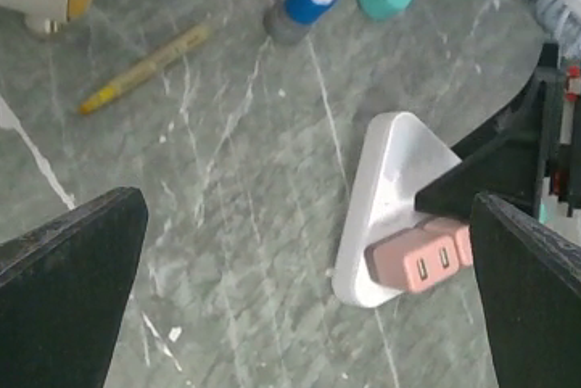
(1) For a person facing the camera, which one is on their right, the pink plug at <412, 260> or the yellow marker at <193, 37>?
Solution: The yellow marker
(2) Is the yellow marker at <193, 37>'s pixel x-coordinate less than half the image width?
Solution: Yes
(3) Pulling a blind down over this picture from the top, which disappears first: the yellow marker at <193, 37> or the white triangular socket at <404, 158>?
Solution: The yellow marker
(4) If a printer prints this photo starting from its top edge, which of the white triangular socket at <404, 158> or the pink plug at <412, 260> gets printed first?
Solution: The white triangular socket
